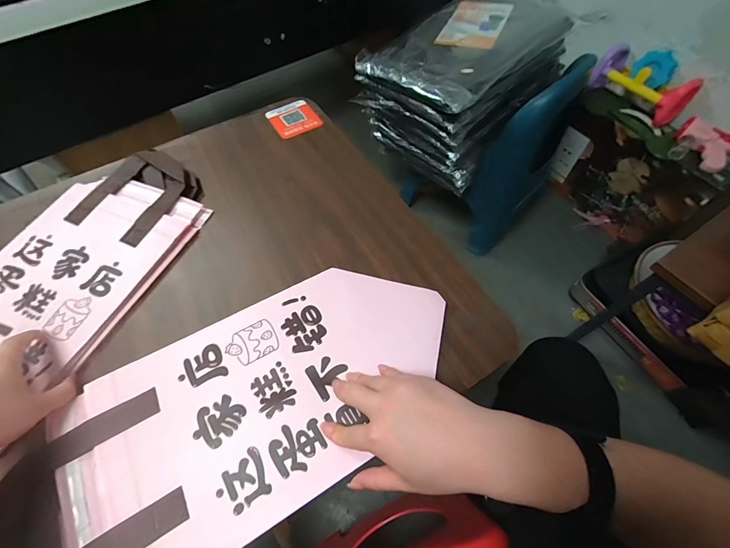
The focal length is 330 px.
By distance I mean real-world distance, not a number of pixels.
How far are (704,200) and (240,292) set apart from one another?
47.17 inches

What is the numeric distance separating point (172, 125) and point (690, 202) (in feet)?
5.516

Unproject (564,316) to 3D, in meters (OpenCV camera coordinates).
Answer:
(0.632, 0.134, 1.034)

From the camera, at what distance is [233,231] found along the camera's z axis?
18.45 inches

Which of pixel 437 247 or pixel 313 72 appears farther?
pixel 313 72

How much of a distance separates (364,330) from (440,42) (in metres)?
0.799

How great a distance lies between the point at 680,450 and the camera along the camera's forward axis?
88.3 cm

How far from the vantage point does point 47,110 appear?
0.951m

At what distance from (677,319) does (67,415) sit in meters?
1.169

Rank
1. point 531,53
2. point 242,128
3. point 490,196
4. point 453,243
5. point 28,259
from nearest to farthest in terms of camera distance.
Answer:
point 28,259
point 242,128
point 531,53
point 490,196
point 453,243

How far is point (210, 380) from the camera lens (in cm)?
35.0

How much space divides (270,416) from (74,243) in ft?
1.216

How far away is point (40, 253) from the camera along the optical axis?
44.3cm

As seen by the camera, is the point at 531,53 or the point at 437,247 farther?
the point at 531,53

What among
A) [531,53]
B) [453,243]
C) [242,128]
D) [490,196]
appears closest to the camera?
[242,128]

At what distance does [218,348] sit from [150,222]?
229 mm

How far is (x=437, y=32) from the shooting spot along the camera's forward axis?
0.835 m

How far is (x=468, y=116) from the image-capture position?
0.745 meters

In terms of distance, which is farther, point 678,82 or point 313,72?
point 313,72

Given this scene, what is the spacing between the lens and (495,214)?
1.024 m

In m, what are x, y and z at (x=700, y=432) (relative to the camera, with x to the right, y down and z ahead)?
(0.863, 0.406, 0.840)

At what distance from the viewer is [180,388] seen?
1.136 ft

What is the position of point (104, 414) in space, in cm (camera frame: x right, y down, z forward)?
(-26.8, 14.4, 33.6)
